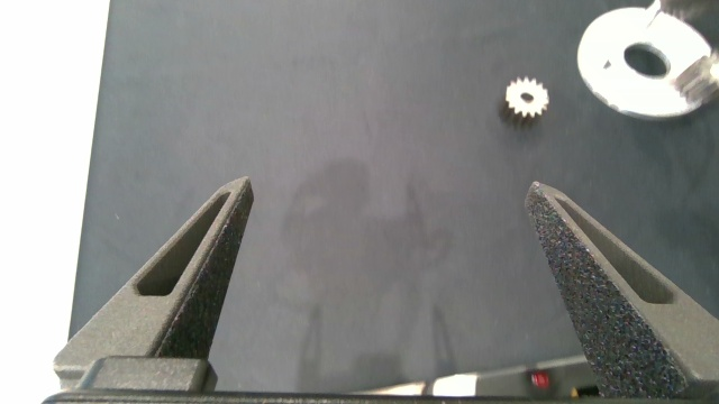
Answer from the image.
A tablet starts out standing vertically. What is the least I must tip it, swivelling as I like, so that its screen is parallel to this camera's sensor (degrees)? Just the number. 70
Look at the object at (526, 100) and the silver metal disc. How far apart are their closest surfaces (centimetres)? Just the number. 4.9
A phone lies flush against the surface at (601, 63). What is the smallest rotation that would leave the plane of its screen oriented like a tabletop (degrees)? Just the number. 3
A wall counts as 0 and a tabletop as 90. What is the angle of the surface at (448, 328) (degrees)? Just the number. 90
